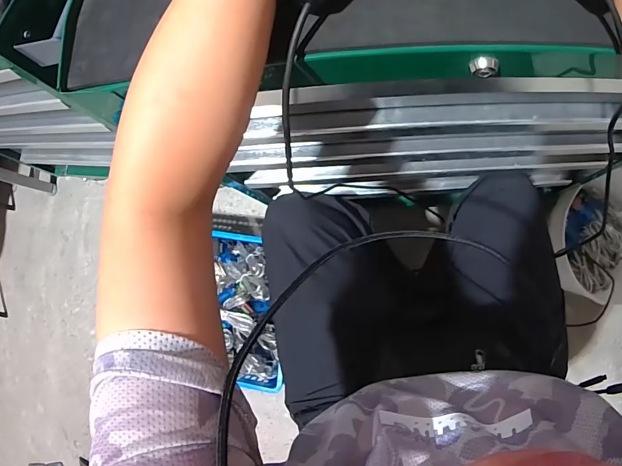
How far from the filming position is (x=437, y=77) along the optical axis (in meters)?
0.283

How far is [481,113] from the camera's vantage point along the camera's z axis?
0.369 metres

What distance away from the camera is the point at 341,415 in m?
0.284

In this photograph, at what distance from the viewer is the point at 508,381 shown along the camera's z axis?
11.56 inches

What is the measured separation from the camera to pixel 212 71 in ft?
0.674

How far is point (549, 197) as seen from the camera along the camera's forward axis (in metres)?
0.867

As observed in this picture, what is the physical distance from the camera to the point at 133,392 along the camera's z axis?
0.596 feet

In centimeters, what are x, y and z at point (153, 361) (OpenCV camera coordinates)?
(-8.1, 6.7, 19.0)

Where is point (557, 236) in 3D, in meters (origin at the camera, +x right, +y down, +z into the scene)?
(0.490, 0.021, 0.714)

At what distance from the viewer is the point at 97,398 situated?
18.7cm

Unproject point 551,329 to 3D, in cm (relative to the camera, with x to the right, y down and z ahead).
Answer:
(30.0, 13.4, 44.8)

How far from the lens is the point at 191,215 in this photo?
0.778 feet
